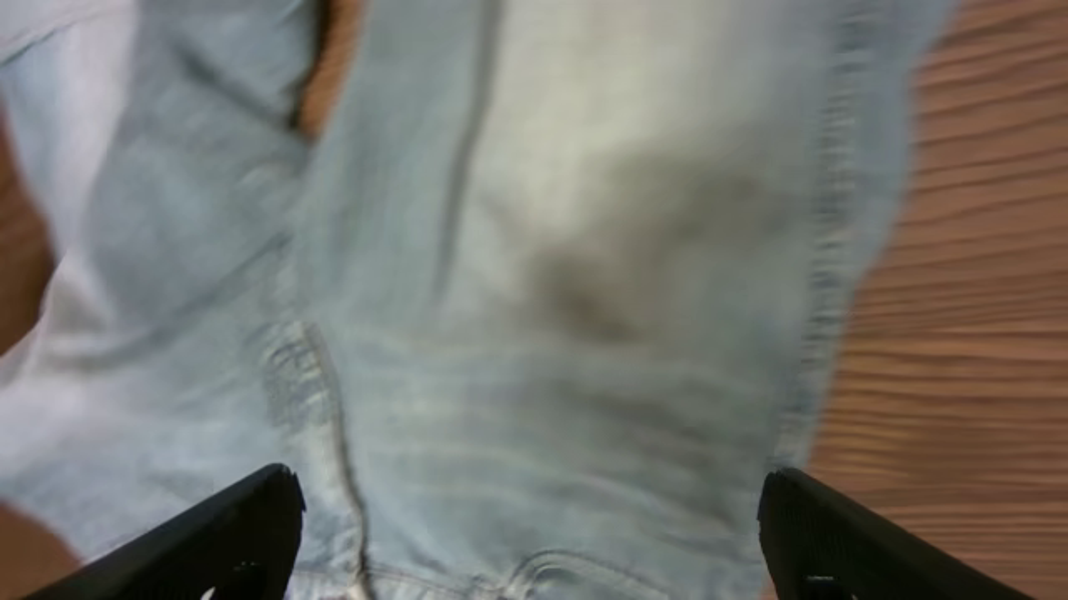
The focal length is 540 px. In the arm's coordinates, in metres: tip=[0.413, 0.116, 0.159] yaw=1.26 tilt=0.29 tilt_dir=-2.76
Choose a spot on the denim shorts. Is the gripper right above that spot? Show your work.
Denim shorts: pixel (484, 305)
Spot straight below the gripper: (598, 301)
Error right in the image ≈ -0.055 m
Error up in the image ≈ -0.004 m
Image right, in the arm's axes = (cos(yaw), sin(yaw)) = (cos(1.26), sin(1.26)) = (0.306, 0.952)
Image up, in the arm's axes = (-sin(yaw), cos(yaw)) = (-0.952, 0.306)
Move = error right · image right + error up · image up = -0.055 · (0.306, 0.952) + (-0.004) · (-0.952, 0.306) = (-0.013, -0.054) m
Target = tip + move = (0.413, 0.116) + (-0.013, -0.054) = (0.400, 0.062) m
Length of the move = √((-0.013)² + (-0.054)²) = 0.056 m
Lined up (within 0.02 m)? 0.056 ≥ 0.02, so no
